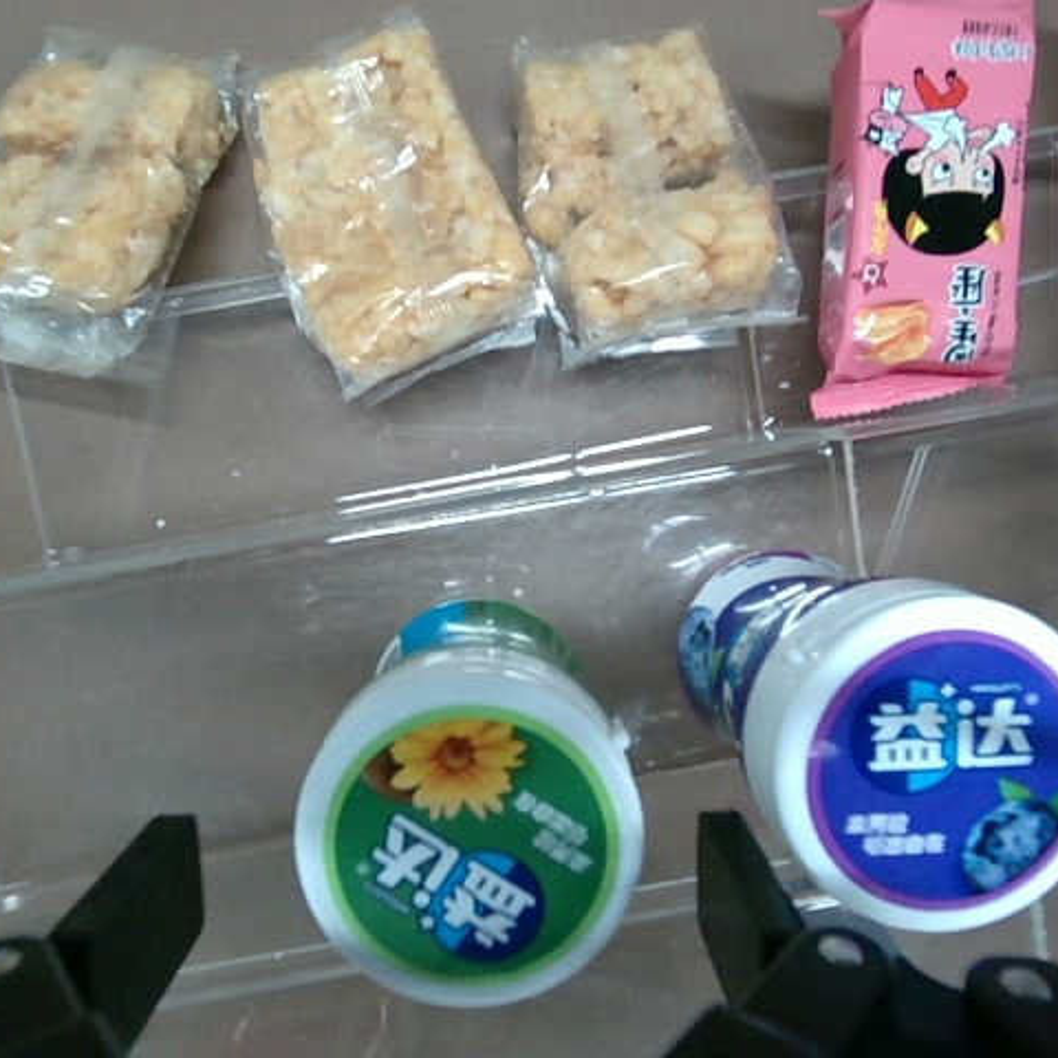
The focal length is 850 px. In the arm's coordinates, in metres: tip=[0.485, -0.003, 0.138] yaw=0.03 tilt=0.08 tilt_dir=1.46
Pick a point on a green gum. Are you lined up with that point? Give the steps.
Green gum: pixel (468, 827)
Spot straight below the gripper: (456, 821)
Offset right in the picture ≈ 0.003 m
Offset up in the picture ≈ 0.009 m
Picture right, in the arm's axes = (cos(yaw), sin(yaw)) = (cos(0.03), sin(0.03)) = (1.000, 0.030)
Picture up, in the arm's axes = (-sin(yaw), cos(yaw)) = (-0.030, 1.000)
Move = offset right · picture right + offset up · picture up = 0.003 · (1.000, 0.030) + 0.009 · (-0.030, 1.000) = (0.003, 0.009) m
New position = tip + move = (0.485, -0.003) + (0.003, 0.009) = (0.488, 0.006) m
Length of the move = √(0.003² + 0.009²) = 0.009 m
Lined up (within 0.02 m)? 0.009 < 0.02, so yes
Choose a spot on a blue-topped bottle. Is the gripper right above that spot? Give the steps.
Blue-topped bottle: pixel (926, 750)
Spot straight below the gripper: (456, 821)
Offset right in the picture ≈ 0.075 m
Offset up in the picture ≈ 0.019 m
Picture right, in the arm's axes = (cos(yaw), sin(yaw)) = (cos(0.03), sin(0.03)) = (1.000, 0.030)
Picture up, in the arm's axes = (-sin(yaw), cos(yaw)) = (-0.030, 1.000)
Move = offset right · picture right + offset up · picture up = 0.075 · (1.000, 0.030) + 0.019 · (-0.030, 1.000) = (0.074, 0.021) m
New position = tip + move = (0.485, -0.003) + (0.074, 0.021) = (0.559, 0.018) m
Length of the move = √(0.074² + 0.021²) = 0.077 m
Lined up (within 0.02 m)? 0.077 ≥ 0.02, so no
